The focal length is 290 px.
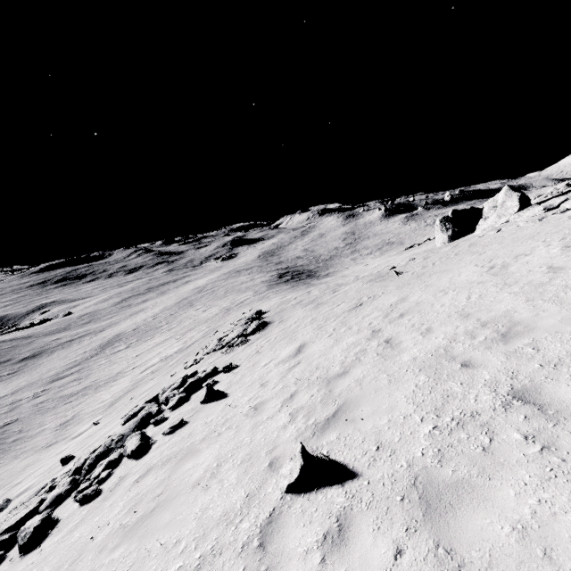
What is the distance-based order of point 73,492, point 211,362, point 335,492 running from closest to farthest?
point 335,492, point 73,492, point 211,362

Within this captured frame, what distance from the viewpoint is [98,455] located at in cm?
1027

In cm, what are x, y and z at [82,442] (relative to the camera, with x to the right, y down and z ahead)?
(-1124, 872, 1580)

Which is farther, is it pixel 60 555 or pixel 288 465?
pixel 60 555

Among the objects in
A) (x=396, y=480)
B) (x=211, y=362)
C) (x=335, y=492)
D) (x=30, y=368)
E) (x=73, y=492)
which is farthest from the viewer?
(x=30, y=368)

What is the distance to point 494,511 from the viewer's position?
2.95 metres

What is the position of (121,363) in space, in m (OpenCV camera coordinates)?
(-17.37, 8.28, 30.30)

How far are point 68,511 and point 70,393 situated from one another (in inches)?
886

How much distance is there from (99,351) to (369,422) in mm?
42922

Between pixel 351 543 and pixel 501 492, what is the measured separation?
1.77 metres

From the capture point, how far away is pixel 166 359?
1041 inches

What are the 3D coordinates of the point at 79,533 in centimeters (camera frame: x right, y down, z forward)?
(-461, 557, 640)

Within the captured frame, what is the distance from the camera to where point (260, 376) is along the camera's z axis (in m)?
10.5

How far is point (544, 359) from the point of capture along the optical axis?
4848mm

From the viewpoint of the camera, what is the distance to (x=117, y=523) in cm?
591

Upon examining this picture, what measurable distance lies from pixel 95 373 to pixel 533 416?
3505 centimetres

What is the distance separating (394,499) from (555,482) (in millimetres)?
1688

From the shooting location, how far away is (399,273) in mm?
18688

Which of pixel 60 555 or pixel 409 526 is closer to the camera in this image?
pixel 409 526

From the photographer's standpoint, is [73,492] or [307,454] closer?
[307,454]

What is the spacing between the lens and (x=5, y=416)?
23875 millimetres

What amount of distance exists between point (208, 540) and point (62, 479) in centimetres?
1037

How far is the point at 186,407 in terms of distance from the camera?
11.0 metres
